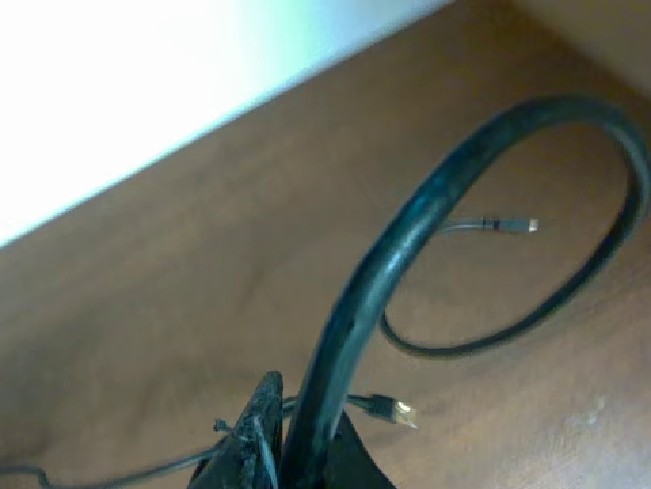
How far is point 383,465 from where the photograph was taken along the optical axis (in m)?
0.371

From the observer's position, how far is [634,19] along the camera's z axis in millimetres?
480

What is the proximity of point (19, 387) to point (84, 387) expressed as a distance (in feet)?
0.256

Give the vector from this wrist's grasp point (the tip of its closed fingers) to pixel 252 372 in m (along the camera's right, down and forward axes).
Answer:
(-0.063, 0.088, 0.323)

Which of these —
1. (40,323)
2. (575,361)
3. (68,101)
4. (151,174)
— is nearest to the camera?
(575,361)

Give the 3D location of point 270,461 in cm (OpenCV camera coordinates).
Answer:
(-0.8, 3.0, 6.0)

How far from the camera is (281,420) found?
0.074 m

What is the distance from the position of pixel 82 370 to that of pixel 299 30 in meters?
0.451

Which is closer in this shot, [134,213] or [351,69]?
[134,213]

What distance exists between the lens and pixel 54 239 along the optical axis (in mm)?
519

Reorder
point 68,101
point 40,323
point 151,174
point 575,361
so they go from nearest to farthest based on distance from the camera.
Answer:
point 575,361 → point 68,101 → point 40,323 → point 151,174

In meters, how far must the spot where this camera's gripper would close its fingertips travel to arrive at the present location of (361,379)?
0.323

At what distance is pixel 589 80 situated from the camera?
1.694 feet

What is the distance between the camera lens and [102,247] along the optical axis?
50.4 centimetres

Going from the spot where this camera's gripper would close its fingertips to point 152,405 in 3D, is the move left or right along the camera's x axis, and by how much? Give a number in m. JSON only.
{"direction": "left", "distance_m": 0.161}

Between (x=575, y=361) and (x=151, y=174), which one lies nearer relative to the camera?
(x=575, y=361)

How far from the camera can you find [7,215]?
50.0cm

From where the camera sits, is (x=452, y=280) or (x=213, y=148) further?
(x=213, y=148)

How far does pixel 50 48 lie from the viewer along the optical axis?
1.279ft

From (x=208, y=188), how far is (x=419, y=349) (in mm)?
301

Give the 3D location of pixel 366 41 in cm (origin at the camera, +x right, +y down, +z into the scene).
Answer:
(5.4, -27.0, 58.7)

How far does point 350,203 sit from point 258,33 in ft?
0.722

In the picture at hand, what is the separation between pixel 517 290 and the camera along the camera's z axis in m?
0.421

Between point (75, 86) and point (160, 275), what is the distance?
0.214m

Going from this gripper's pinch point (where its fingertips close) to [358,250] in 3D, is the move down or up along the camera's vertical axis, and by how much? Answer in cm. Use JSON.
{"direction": "up", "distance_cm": 2.8}

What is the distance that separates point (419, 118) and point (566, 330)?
0.274 meters

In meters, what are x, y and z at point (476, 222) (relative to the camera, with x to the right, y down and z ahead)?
(0.151, -0.023, 0.454)
